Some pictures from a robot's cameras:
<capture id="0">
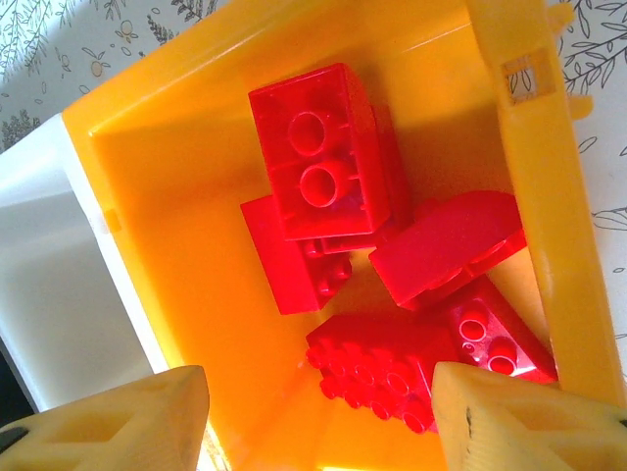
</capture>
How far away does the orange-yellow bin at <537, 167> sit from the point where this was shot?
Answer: approximately 6.7 centimetres
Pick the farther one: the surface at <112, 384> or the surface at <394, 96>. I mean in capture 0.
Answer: the surface at <112, 384>
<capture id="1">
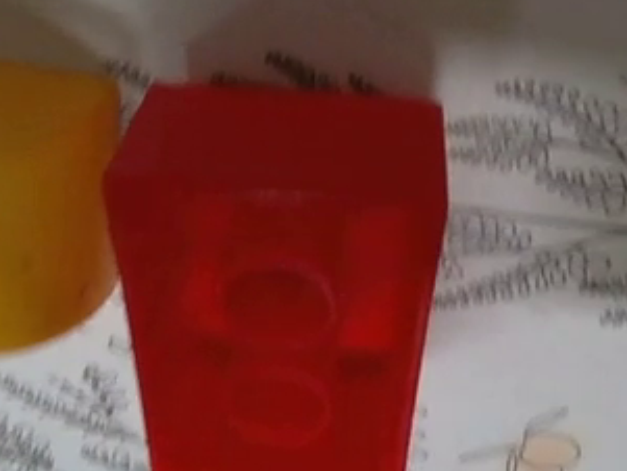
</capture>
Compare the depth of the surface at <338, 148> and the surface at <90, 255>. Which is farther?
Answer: the surface at <90, 255>
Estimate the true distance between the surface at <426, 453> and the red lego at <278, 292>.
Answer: approximately 6.1 centimetres
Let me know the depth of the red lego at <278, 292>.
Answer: approximately 8.3 centimetres
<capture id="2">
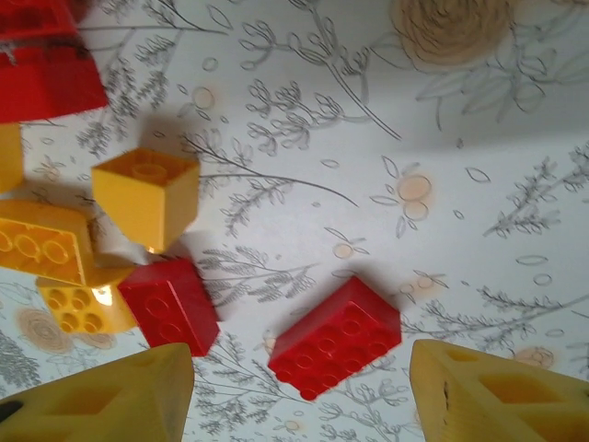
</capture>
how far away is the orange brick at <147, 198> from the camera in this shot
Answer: approximately 13.7 centimetres
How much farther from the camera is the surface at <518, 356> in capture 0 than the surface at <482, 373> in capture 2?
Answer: 5.4 centimetres
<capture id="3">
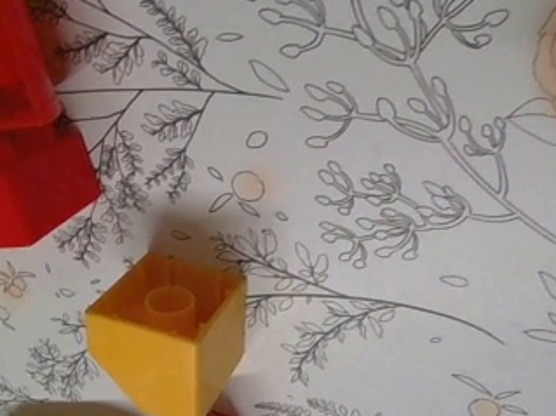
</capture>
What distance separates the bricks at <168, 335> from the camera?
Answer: approximately 17.1 centimetres
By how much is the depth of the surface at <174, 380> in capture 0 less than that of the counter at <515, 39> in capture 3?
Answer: 6.0 centimetres
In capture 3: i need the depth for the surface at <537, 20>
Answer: approximately 13.8 centimetres
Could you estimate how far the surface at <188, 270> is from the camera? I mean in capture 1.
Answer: approximately 8.1 centimetres
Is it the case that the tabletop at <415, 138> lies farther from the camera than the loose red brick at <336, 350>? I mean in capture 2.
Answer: no
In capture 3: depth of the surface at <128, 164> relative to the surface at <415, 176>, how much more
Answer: approximately 2.9 centimetres
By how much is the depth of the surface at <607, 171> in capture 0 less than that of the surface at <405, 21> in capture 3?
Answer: 2.7 centimetres
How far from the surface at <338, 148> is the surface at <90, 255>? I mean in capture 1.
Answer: approximately 3.8 centimetres
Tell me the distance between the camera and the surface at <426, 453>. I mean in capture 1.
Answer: approximately 13.1 centimetres
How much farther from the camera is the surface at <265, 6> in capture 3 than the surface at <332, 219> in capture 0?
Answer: 4.3 centimetres
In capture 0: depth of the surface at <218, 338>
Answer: approximately 13.3 centimetres
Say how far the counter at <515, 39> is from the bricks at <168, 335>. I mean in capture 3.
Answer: approximately 10.7 centimetres
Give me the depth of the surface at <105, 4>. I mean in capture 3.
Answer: approximately 17.3 centimetres
